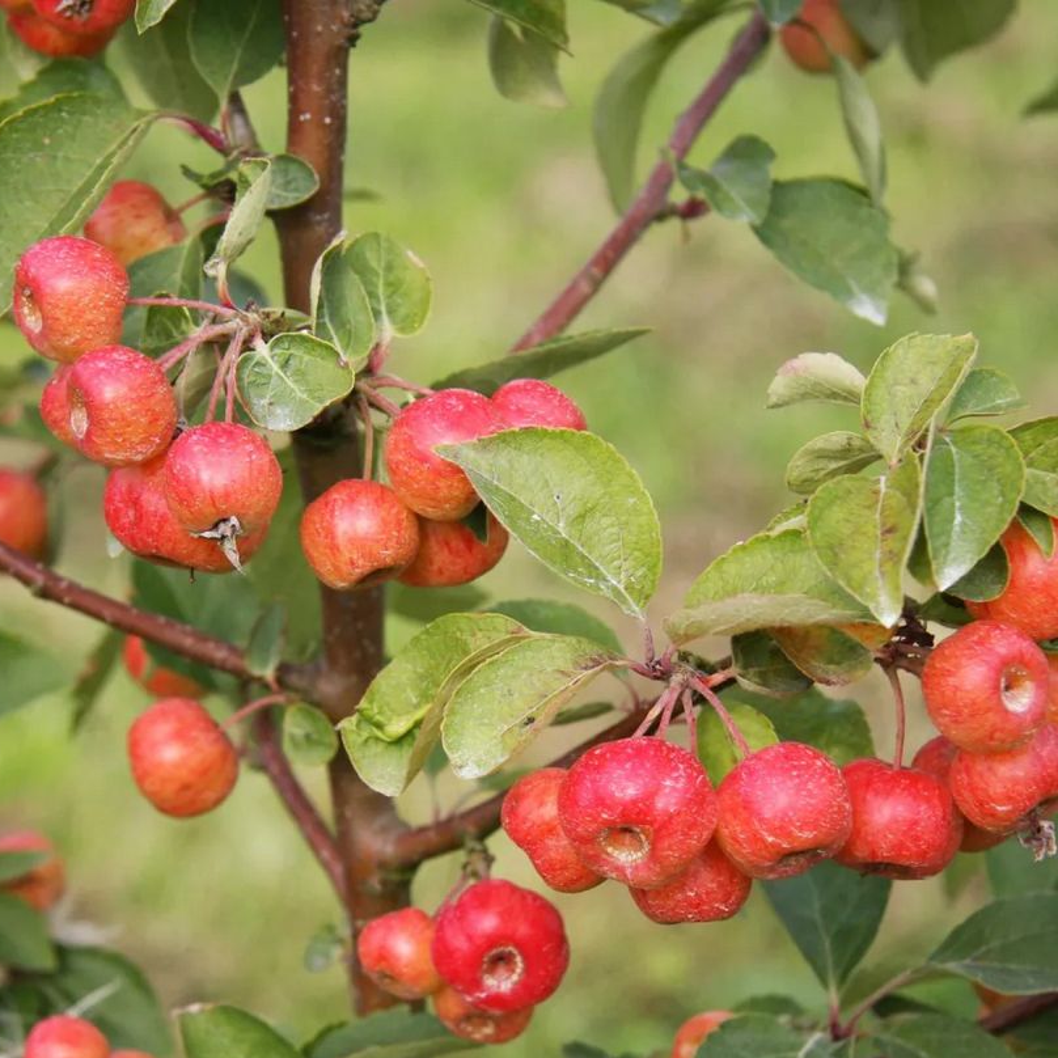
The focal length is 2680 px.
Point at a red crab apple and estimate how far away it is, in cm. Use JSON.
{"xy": [638, 809], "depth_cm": 46.6}
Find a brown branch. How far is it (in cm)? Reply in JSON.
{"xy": [42, 574], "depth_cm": 57.6}
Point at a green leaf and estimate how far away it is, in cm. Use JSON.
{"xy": [26, 197], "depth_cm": 53.3}
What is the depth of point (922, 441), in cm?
49.3
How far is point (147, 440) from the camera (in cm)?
49.7
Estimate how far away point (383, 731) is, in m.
0.51
